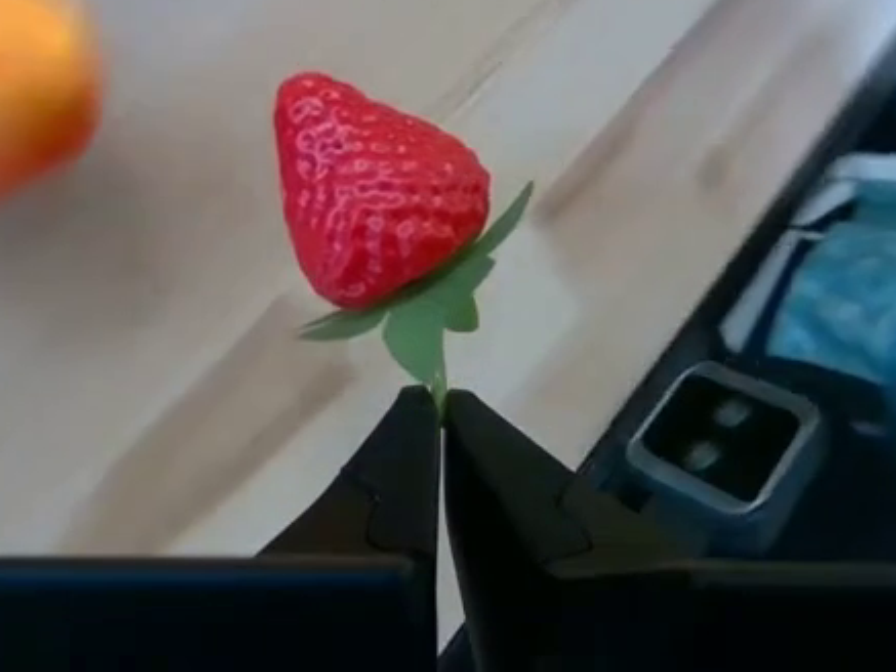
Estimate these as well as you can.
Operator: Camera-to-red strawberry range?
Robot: 93 mm
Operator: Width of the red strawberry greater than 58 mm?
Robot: no
